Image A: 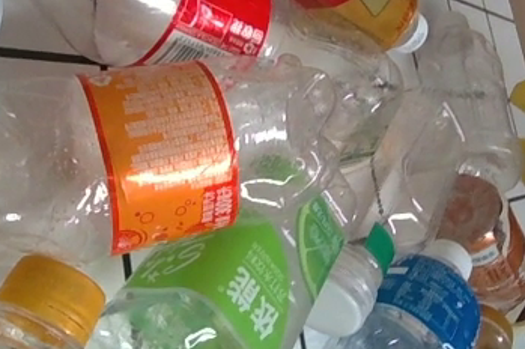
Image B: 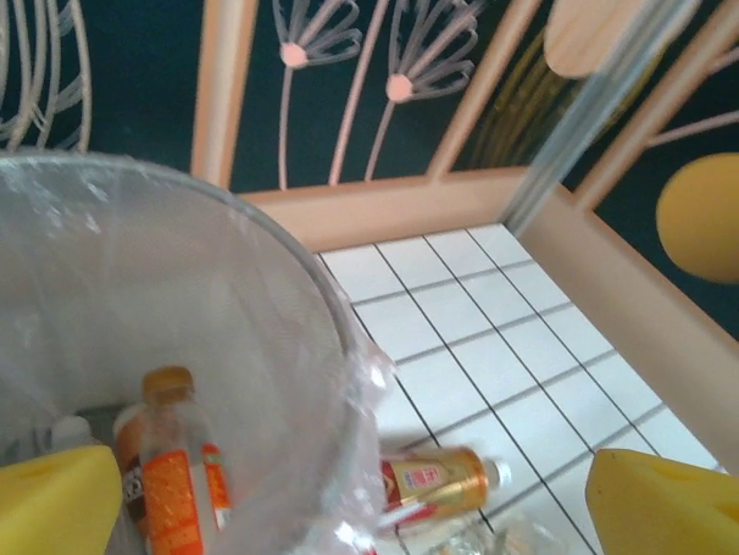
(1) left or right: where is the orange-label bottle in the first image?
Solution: Left.
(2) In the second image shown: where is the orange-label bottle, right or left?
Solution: Left.
